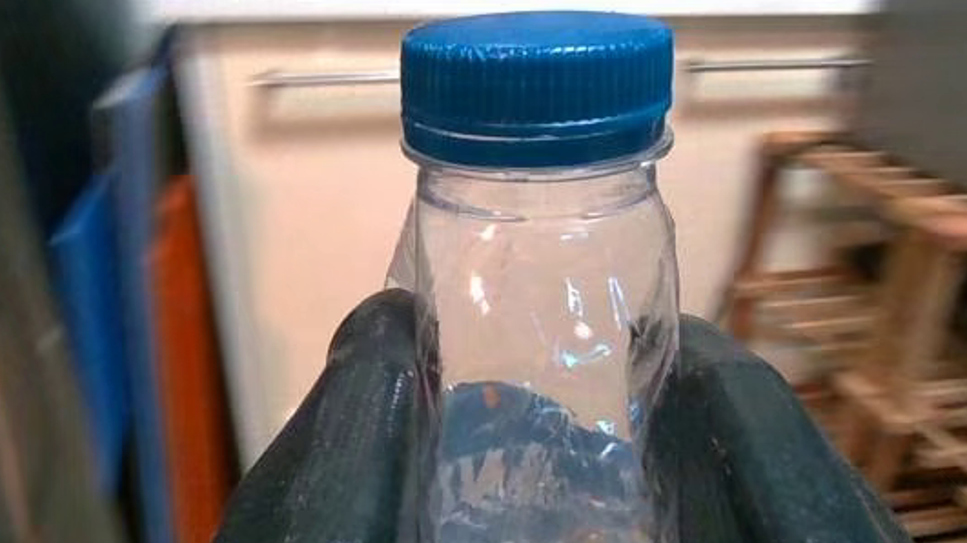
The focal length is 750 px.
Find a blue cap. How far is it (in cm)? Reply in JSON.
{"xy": [536, 84], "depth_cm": 6.7}
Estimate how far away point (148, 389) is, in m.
0.684
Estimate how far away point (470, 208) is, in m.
0.077
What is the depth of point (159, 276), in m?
0.659
